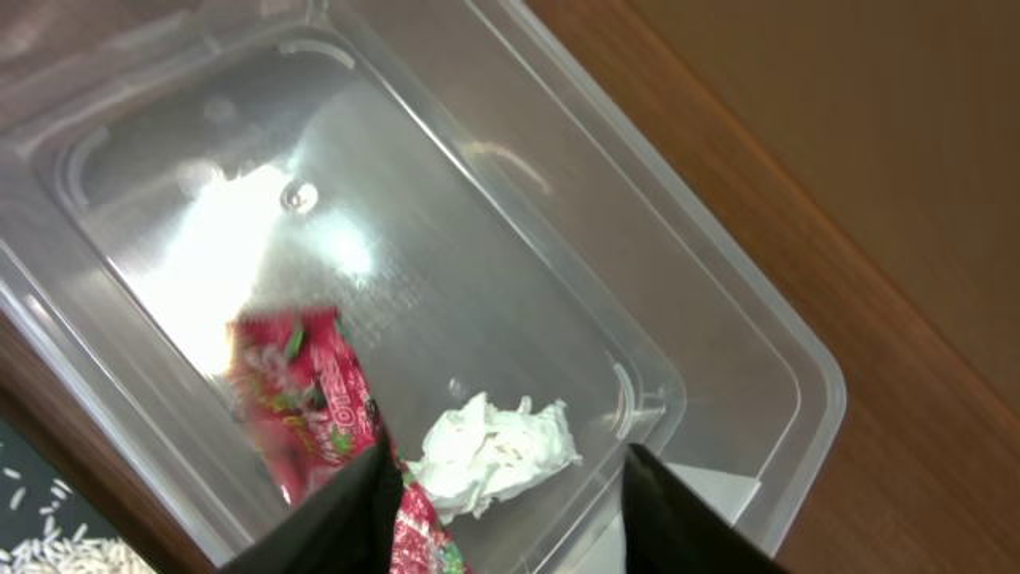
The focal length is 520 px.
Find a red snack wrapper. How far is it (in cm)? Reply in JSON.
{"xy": [303, 399], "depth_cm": 20.3}
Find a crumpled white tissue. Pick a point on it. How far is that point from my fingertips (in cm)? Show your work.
Where the fingertips would meet: at (506, 471), depth ≈ 9.5 cm
Crumpled white tissue: at (494, 456), depth ≈ 20.8 cm
Ahead = object depth - fingertip depth = 20.8 - 9.5 = 11.3 cm
Right of the fingertips ≈ -0.6 cm
Down from the fingertips ≈ 3.4 cm
Distance = sqrt(ahead^2 + right^2 + down^2) = sqrt(11.3^2 + (-0.6)^2 + 3.4^2) = 11.8 cm
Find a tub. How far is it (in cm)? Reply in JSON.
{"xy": [639, 270], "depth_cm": 24.2}
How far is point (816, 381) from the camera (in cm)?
18.8
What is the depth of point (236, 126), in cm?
26.0
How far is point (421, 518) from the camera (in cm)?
17.8
